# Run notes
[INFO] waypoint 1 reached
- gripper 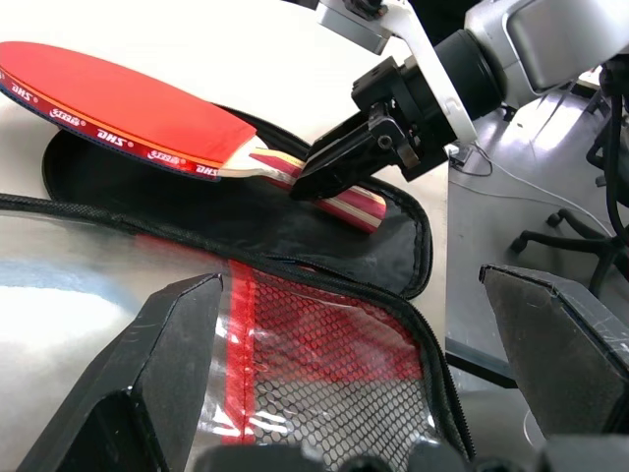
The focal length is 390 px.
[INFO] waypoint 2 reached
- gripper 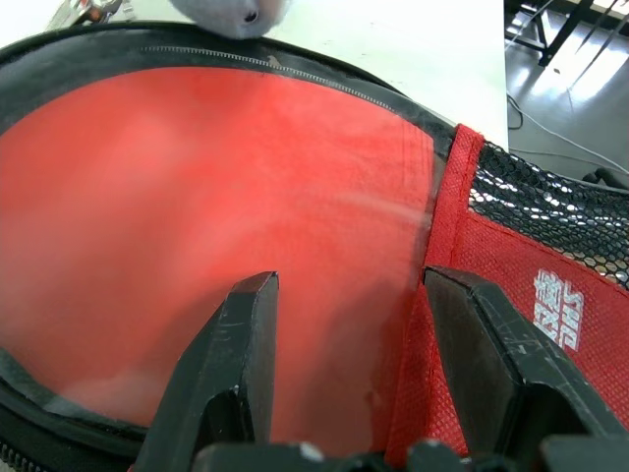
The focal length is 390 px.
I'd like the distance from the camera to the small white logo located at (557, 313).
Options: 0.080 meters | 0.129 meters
0.129 meters
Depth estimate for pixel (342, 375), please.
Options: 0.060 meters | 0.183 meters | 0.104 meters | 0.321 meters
0.104 meters
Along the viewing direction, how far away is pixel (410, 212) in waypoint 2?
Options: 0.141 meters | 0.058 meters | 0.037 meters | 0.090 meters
0.141 meters
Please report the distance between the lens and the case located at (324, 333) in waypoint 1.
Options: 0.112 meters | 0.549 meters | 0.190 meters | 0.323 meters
0.190 meters
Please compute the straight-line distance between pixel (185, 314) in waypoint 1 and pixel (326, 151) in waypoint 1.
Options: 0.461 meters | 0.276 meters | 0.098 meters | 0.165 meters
0.165 meters
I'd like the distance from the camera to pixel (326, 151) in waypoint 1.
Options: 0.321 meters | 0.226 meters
0.226 meters
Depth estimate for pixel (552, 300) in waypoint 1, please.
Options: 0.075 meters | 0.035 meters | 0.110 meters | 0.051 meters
0.075 meters
